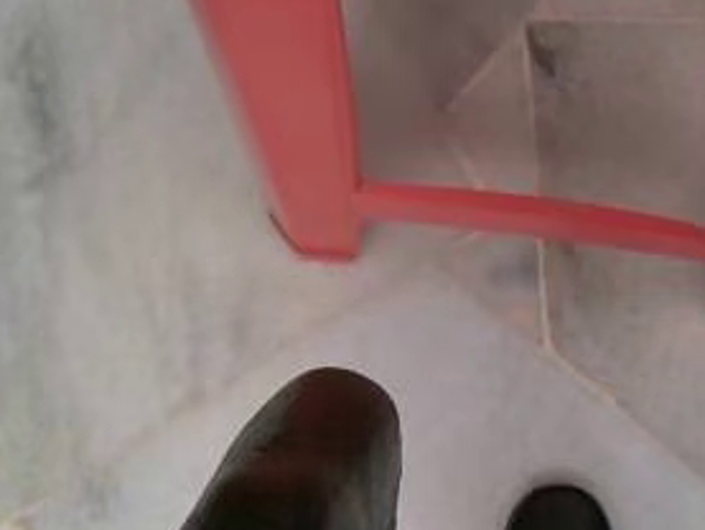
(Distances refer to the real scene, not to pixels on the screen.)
distance from the spot at pixel (x=703, y=189) to the spot at pixel (x=197, y=118) is roughly 32.4 centimetres
The direct distance between the spot at pixel (x=115, y=309) and the spot at pixel (x=306, y=337) works out to 11.9 centimetres.
The spot at pixel (x=115, y=309) appears at a camera distance of 67.8 centimetres.
